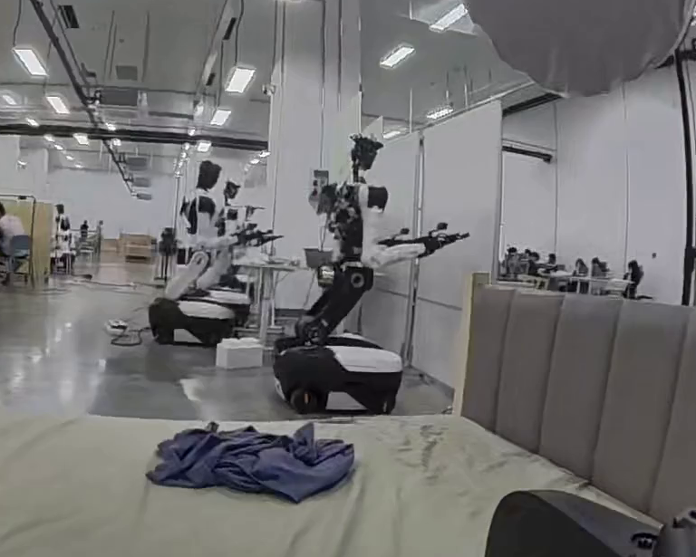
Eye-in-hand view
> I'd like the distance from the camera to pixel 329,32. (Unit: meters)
Approx. 6.489 meters
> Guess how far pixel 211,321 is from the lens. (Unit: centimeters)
Approx. 407.3 centimeters
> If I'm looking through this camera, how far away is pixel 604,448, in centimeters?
Approx. 89.4 centimeters
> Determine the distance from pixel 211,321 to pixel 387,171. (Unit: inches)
Approx. 75.6 inches
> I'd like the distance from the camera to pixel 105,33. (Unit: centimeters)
Approx. 784.3 centimeters
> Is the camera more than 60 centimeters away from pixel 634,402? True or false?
True
